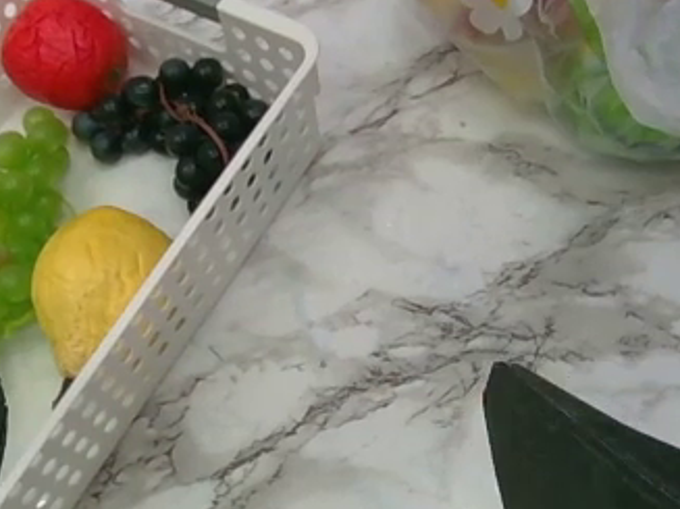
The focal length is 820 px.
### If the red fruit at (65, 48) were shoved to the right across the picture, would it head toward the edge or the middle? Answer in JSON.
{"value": "the middle"}

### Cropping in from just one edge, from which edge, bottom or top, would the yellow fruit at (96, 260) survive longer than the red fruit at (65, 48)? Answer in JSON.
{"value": "top"}

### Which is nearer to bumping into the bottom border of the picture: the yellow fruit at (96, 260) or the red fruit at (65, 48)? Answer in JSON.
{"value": "the yellow fruit"}

